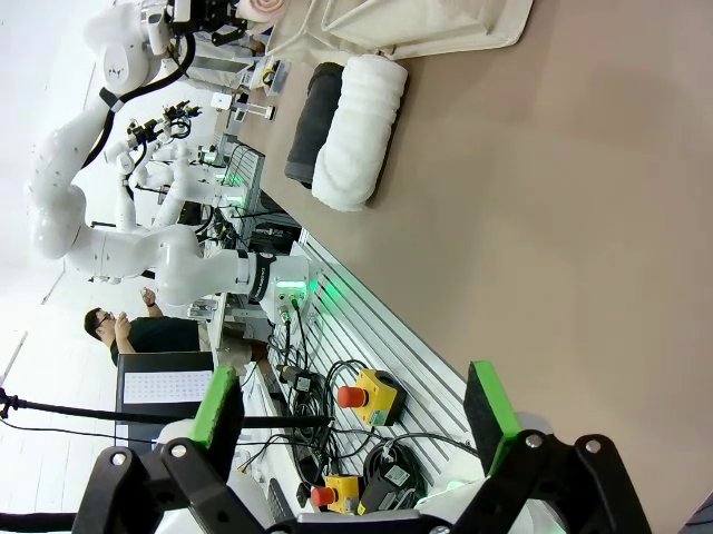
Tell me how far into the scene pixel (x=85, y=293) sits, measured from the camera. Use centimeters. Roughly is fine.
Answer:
427 cm
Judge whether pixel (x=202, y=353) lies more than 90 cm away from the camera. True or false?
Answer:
True
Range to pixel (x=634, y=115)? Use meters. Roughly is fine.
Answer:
0.23 m
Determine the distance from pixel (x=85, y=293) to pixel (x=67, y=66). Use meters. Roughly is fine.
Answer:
2.92 m
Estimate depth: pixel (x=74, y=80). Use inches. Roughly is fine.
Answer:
147 in
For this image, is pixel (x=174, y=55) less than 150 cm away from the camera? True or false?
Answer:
True
